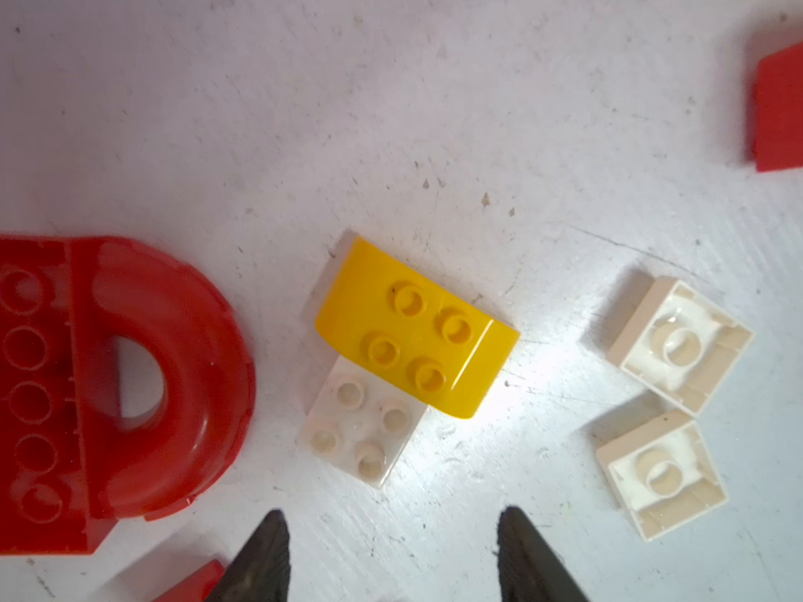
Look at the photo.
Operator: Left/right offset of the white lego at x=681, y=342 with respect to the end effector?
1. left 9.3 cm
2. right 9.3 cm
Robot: 2
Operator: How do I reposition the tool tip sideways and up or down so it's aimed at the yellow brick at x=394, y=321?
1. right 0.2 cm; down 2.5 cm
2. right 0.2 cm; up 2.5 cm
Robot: 2
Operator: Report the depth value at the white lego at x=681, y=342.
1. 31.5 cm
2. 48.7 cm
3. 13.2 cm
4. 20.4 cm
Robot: 3
